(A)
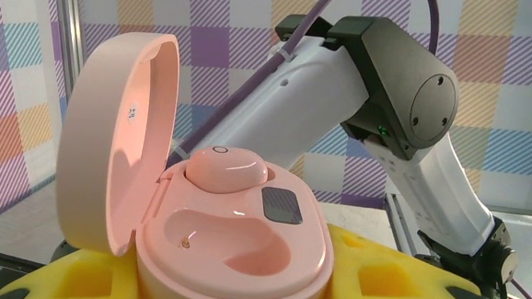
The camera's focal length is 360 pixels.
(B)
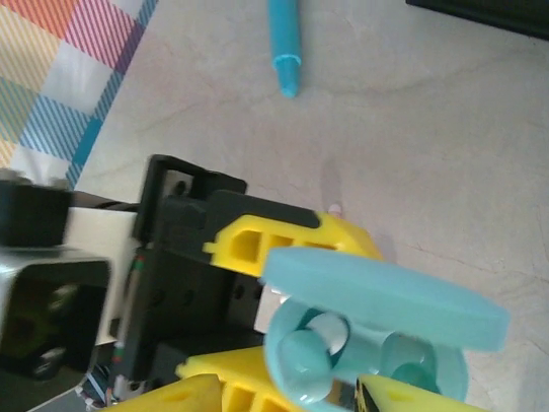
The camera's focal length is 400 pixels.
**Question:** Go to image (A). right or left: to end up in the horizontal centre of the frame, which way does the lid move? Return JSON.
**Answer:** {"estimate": "right"}

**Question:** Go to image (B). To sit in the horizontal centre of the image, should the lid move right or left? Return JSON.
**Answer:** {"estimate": "left"}

